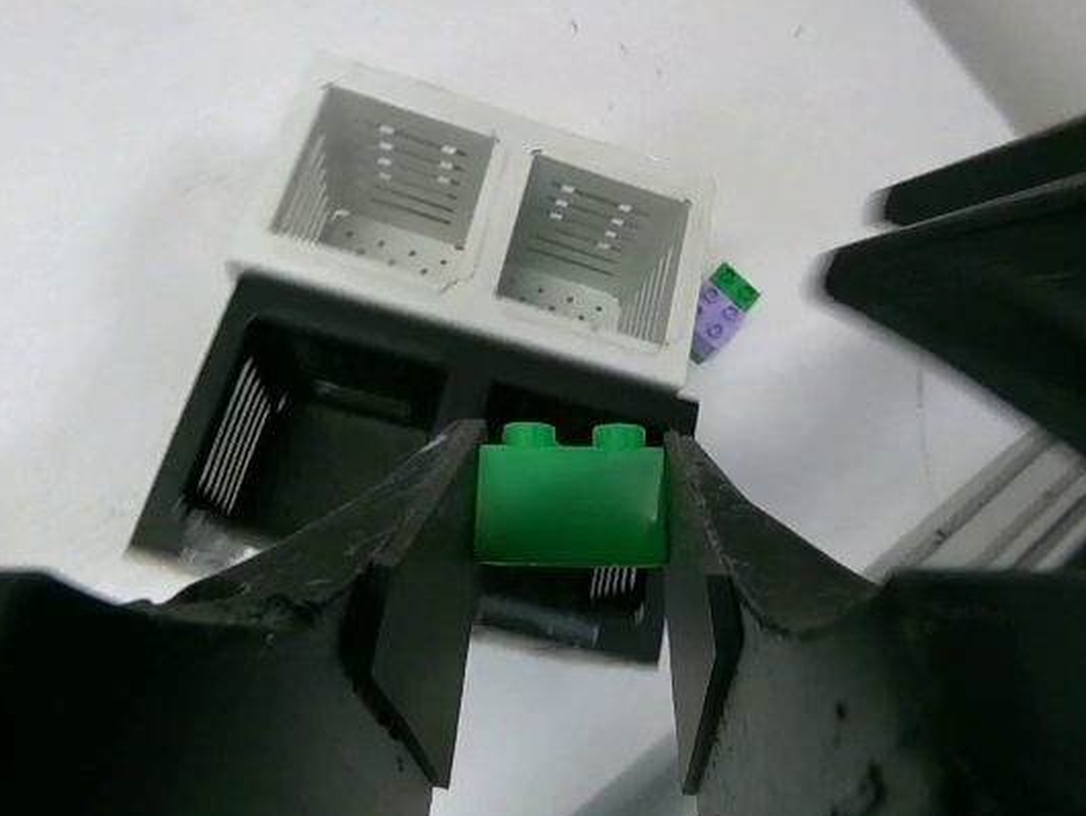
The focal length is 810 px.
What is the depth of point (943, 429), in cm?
52.2
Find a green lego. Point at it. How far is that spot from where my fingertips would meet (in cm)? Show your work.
Where the fingertips would meet: pixel (571, 450), depth ≈ 14.9 cm
Green lego: pixel (556, 507), depth ≈ 14.0 cm
Ahead = object depth − fingertip depth = 14.0 − 14.9 = -0.9 cm
Right of the fingertips ≈ -0.2 cm
Down from the fingertips ≈ 0.9 cm
Straight-line distance = √(ahead² + right² + down²) = √((-0.9)² + (-0.2)² + 0.9²) = 1.3 cm
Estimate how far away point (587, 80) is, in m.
0.538
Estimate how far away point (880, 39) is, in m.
0.631
